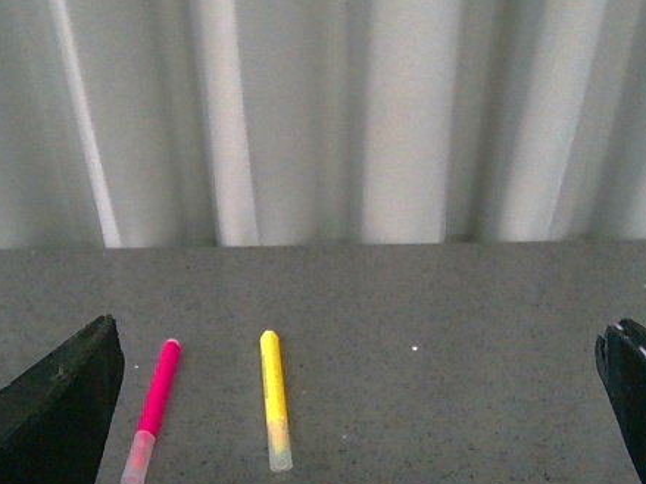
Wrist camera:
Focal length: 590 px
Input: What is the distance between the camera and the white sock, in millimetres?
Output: Not in view.
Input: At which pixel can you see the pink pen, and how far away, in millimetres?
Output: (155,408), 448mm
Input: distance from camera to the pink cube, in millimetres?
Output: Not visible.
